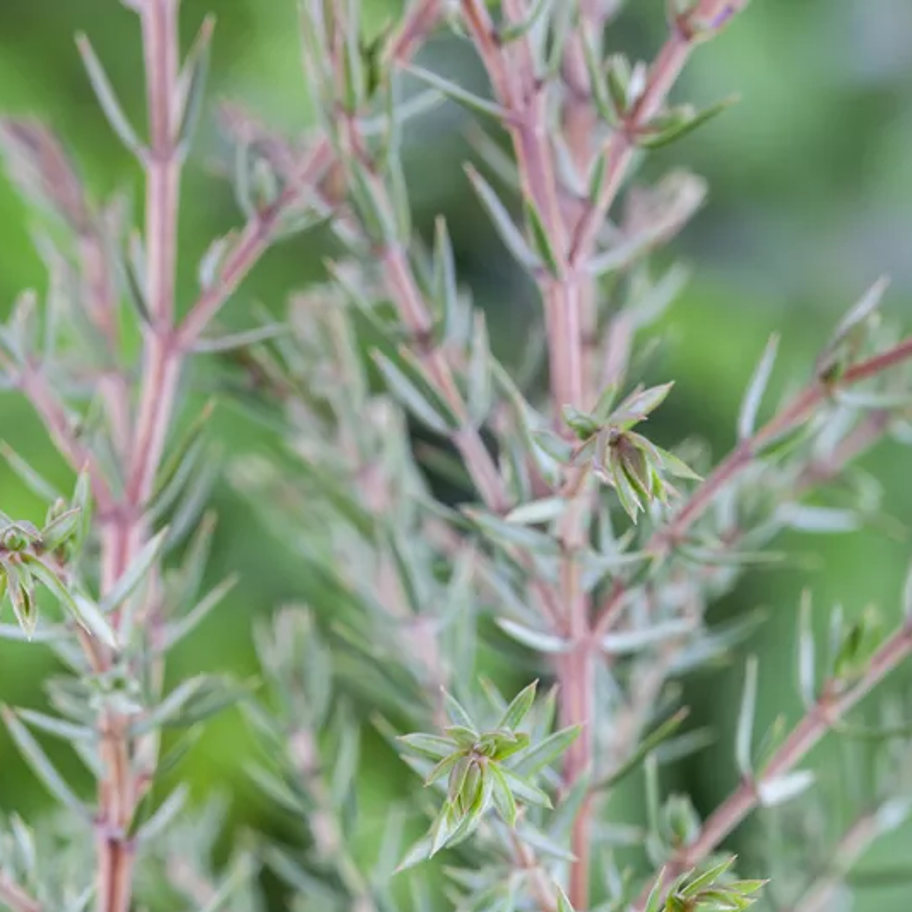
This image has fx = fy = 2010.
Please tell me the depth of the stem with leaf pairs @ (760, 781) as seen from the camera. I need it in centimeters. 16.6cm
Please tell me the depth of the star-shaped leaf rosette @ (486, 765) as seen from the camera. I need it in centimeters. 12.5cm
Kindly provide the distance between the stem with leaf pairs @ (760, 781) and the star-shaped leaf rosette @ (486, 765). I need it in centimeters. 4.7cm
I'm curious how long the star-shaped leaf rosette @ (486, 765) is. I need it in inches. 0.5in
